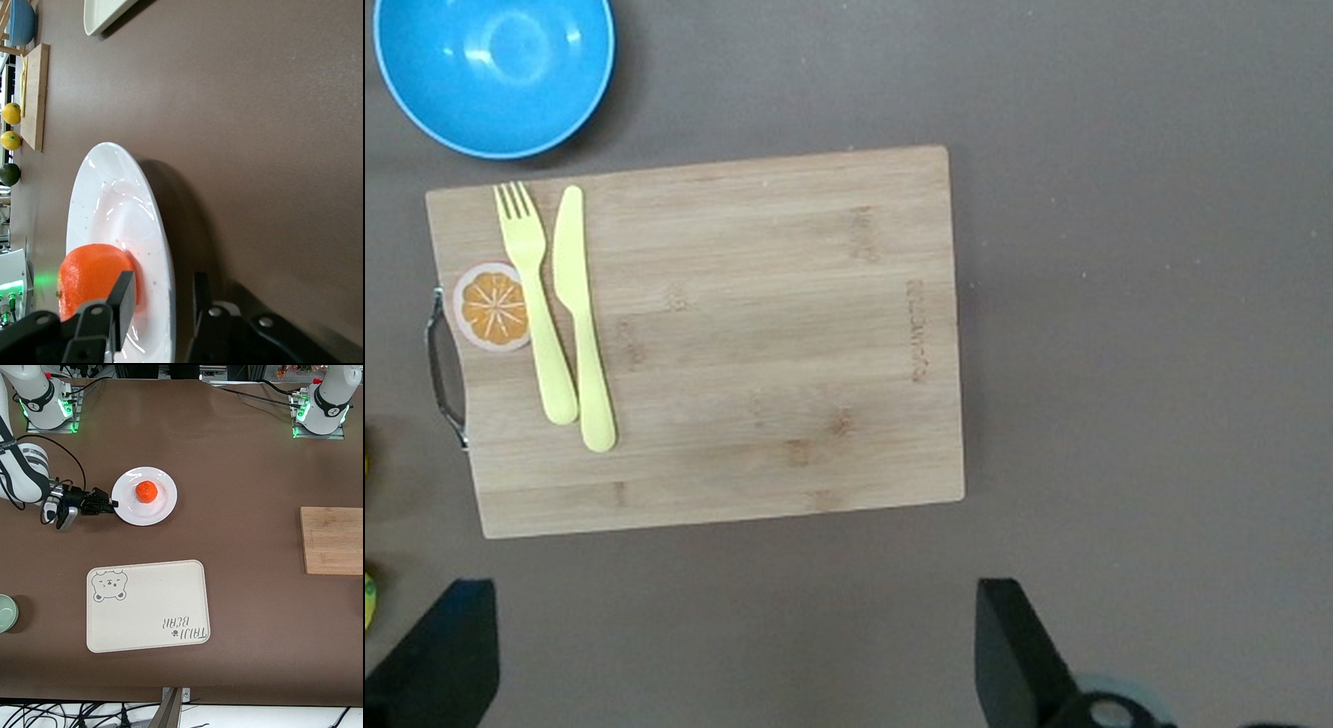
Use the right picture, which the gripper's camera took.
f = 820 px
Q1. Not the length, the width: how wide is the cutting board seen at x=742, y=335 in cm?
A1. 32.3cm.

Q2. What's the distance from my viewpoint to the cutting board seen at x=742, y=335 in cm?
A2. 52.8cm.

